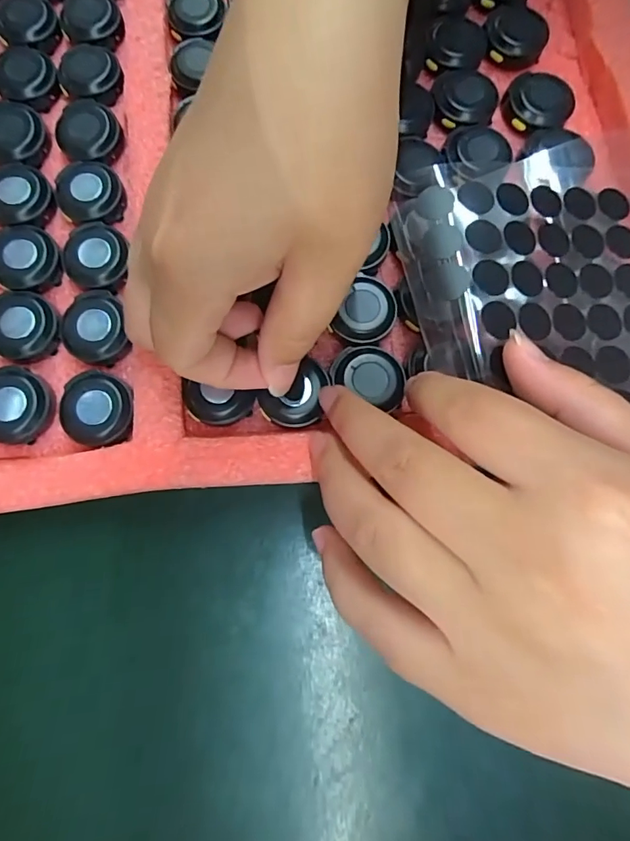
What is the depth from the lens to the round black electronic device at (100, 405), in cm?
19.4
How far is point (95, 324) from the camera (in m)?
0.197
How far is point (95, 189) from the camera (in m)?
0.213
